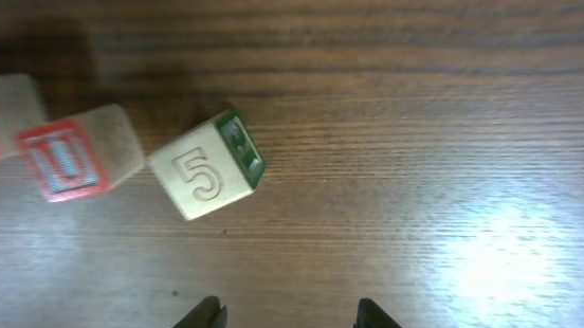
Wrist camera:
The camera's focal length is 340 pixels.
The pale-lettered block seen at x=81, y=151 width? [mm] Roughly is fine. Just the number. 31
